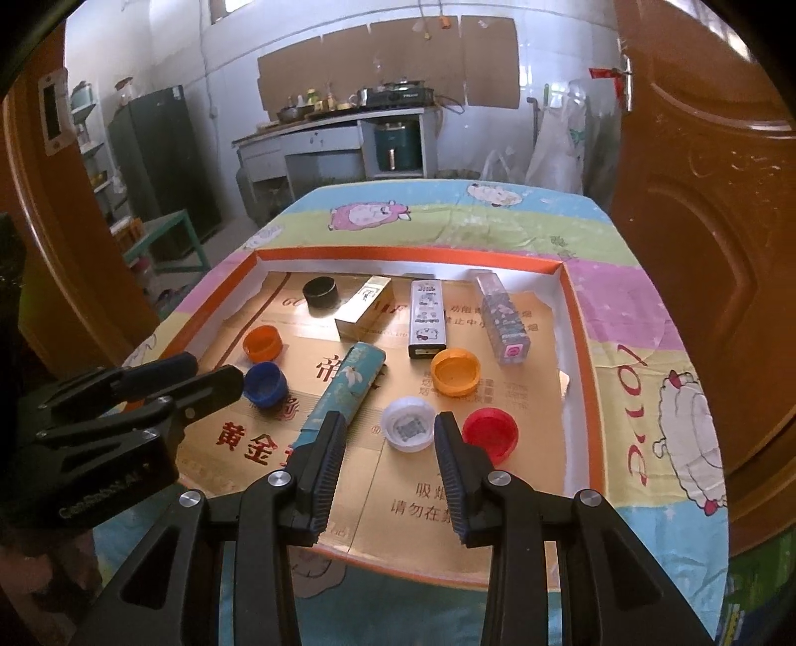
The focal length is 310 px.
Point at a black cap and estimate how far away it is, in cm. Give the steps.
Pixel: (322, 294)
Opposite edges: (304, 297), (336, 289)
Apparent size = sqrt((336 - 304)^2 + (297 - 289)^2) = 33 px
Physical size ≈ 2.9 cm
Distance = focal length * physical size / apparent size = 310 * 2.9 / 33 = 27.2 cm
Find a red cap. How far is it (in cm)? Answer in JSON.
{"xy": [490, 429], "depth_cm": 15.3}
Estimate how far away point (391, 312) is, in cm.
24.0
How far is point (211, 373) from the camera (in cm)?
12.5
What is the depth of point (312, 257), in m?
0.282
